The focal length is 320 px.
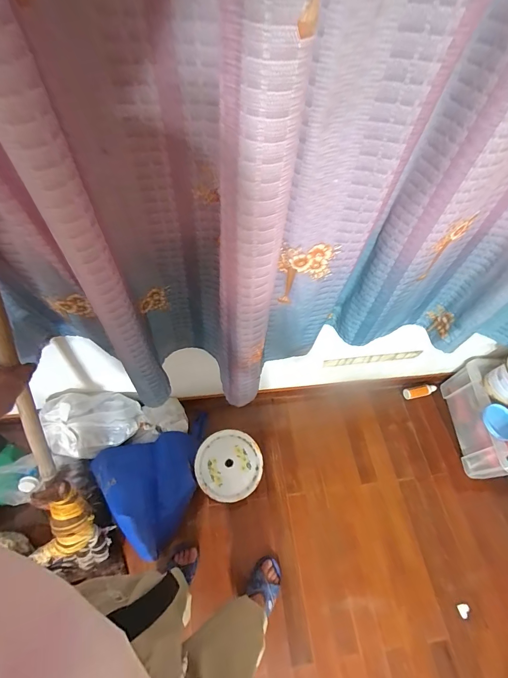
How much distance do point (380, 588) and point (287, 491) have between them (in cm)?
39.1

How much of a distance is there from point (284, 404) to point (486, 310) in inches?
31.93

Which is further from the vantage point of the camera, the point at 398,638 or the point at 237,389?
the point at 398,638

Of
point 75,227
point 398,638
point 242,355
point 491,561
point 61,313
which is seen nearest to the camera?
point 75,227

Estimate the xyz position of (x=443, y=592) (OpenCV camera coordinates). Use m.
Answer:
(0.620, 0.829, 1.037)

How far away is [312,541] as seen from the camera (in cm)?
105.9

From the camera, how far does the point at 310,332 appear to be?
684mm

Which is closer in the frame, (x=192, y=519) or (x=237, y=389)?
(x=237, y=389)

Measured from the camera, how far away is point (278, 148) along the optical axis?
274 millimetres

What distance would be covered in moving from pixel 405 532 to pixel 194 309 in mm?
1043

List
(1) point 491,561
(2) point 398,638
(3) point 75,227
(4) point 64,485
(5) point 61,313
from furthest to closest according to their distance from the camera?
(1) point 491,561 > (2) point 398,638 > (4) point 64,485 > (5) point 61,313 > (3) point 75,227

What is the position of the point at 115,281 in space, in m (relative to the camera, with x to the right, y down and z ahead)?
(-0.180, -0.075, 0.414)

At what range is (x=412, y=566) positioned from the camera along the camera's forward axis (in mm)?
1022

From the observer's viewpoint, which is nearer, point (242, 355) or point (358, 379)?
point (242, 355)

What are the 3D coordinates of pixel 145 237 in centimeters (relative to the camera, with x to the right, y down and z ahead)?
(-17.3, -16.3, 50.8)

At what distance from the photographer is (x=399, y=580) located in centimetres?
100.6

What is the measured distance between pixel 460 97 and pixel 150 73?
0.36 m

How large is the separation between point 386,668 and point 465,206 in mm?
1256

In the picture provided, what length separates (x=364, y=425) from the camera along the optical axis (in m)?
1.29

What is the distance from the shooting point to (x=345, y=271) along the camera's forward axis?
1.721 feet

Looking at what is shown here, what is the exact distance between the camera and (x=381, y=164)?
0.37 m

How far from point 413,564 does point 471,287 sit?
35.84 inches

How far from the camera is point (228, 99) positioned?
10.42 inches
